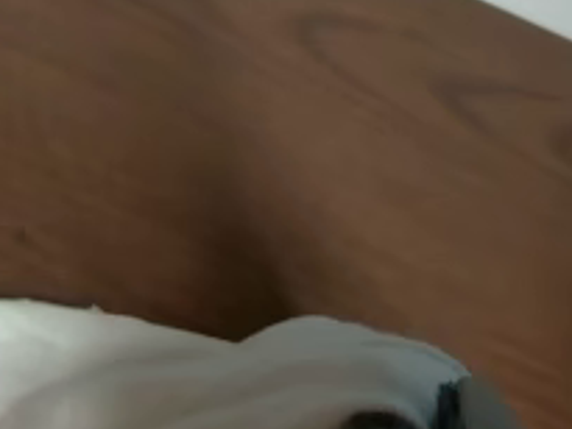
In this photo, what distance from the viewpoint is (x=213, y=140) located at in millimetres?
551

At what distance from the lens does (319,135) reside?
575mm

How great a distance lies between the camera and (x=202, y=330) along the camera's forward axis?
1.625 feet

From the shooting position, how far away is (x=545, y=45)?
0.68 metres

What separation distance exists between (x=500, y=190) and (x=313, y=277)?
0.15m

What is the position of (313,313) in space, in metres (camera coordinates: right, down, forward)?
(0.018, 0.054, 0.516)

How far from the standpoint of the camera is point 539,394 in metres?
0.53

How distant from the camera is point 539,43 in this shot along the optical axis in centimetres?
67.9

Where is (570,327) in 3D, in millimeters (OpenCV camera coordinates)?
(179, 71, 560)

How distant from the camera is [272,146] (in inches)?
22.11

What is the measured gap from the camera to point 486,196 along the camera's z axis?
59.0cm

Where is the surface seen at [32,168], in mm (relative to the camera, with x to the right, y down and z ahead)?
(-133, -26, 512)

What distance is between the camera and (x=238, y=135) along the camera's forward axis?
0.56 m

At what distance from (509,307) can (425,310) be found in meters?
0.06

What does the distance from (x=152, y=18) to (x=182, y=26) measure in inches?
0.77

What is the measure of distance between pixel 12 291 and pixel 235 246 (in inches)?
4.56
